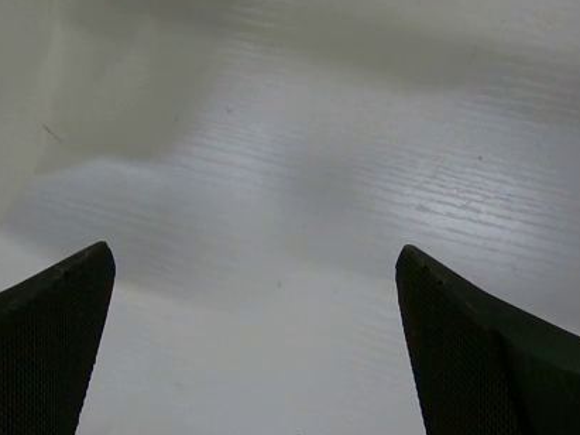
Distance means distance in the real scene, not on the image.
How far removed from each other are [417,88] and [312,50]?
0.125 ft

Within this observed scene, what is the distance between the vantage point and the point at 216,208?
0.748ft

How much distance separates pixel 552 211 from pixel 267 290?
11.8 cm

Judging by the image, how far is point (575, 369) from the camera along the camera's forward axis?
0.070 m

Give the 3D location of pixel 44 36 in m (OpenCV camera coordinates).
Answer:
(-0.094, -0.069, 0.204)

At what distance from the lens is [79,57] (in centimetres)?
20.6

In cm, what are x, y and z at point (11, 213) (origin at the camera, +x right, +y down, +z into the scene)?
(-12.8, -0.2, 25.1)

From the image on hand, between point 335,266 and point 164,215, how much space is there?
0.075 m

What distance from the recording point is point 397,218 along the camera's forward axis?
0.214m

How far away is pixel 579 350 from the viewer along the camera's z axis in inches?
3.20

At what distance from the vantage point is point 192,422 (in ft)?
0.975

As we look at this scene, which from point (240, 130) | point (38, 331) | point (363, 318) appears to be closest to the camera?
point (38, 331)

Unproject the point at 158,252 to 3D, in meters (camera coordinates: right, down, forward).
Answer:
(-0.058, 0.015, 0.245)

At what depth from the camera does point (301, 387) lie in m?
0.269

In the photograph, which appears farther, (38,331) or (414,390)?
(414,390)

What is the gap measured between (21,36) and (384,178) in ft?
0.486

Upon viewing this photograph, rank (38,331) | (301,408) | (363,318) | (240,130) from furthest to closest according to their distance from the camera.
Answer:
(301,408) → (363,318) → (240,130) → (38,331)

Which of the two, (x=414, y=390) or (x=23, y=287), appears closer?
(x=23, y=287)

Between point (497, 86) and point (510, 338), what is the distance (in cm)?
12.0

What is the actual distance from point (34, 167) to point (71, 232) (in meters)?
0.034

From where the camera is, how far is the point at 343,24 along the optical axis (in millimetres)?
182

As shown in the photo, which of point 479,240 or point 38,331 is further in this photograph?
point 479,240

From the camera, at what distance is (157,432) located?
307 millimetres
